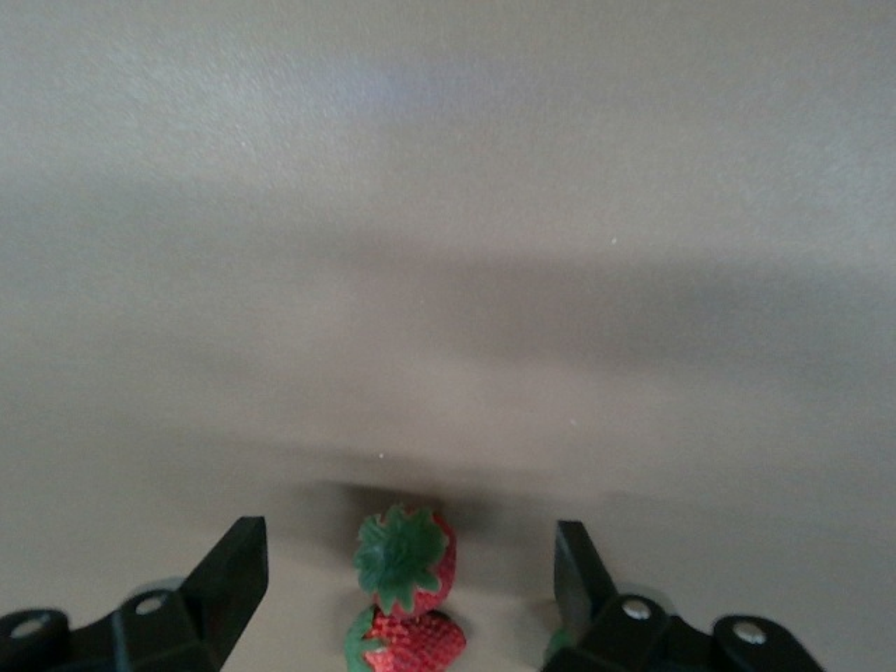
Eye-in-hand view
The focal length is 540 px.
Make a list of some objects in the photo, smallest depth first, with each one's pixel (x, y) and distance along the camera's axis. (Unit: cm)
1. red strawberry: [405, 559]; 16.0 cm
2. red strawberry: [375, 641]; 17.1 cm

